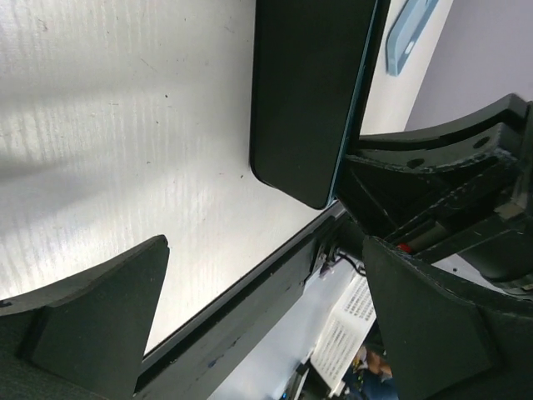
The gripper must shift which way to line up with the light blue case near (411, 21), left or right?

right

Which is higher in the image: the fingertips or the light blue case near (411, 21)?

the light blue case near (411, 21)

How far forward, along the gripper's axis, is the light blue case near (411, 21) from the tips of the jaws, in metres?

0.365 metres

